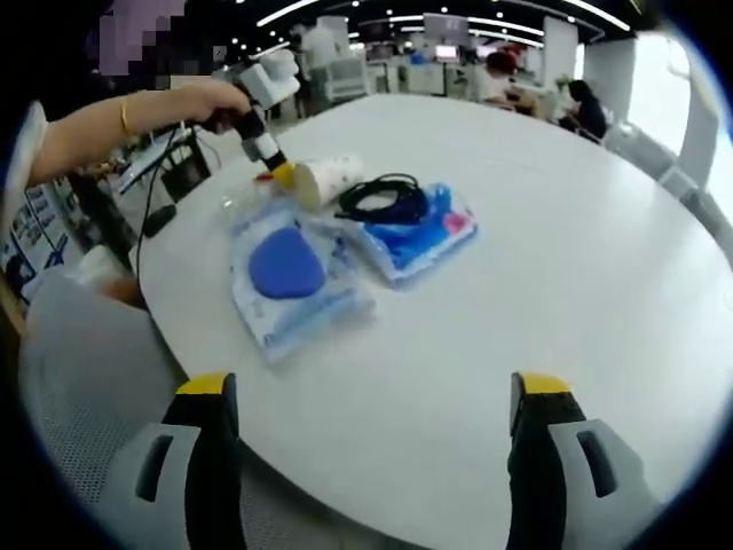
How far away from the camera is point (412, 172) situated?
372mm

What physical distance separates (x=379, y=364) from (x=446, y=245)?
0.141 m

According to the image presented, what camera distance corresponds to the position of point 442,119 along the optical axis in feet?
1.918

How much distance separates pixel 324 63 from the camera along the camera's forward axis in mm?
2239

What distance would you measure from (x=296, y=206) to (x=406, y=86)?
4.492 meters

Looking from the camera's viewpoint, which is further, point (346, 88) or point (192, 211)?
point (346, 88)

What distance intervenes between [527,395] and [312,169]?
30.3cm

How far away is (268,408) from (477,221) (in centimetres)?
29.1

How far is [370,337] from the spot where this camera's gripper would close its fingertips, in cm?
7.1

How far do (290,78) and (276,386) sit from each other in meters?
0.344

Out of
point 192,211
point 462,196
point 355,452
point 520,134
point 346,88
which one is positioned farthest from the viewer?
point 346,88

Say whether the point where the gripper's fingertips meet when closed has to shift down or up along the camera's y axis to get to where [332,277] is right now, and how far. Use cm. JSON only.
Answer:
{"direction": "up", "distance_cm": 4.8}

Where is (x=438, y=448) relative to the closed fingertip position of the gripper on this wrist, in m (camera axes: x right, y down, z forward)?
(0.036, 0.070, 0.005)

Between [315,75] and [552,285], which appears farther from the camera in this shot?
[315,75]

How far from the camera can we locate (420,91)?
3371 mm

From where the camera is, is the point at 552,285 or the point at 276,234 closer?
the point at 552,285

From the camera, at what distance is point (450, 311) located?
206mm

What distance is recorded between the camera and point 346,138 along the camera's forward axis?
1.703 feet

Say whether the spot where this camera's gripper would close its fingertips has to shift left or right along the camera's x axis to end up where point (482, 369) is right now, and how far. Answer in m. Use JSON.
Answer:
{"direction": "right", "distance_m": 0.077}

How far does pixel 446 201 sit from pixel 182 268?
14.71 inches

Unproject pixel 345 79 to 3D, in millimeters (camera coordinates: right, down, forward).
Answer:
(-308, -2239, 2200)

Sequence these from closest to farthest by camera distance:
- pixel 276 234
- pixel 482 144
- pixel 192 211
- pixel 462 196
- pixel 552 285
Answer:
1. pixel 552 285
2. pixel 276 234
3. pixel 462 196
4. pixel 192 211
5. pixel 482 144

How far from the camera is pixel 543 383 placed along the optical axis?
0.079m

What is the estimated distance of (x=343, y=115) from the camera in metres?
0.695

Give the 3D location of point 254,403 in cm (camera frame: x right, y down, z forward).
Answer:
(-9.7, 11.1, 16.3)

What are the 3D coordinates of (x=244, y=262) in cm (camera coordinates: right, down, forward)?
(-14.7, -0.9, 25.4)

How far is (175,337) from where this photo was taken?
0.207 m
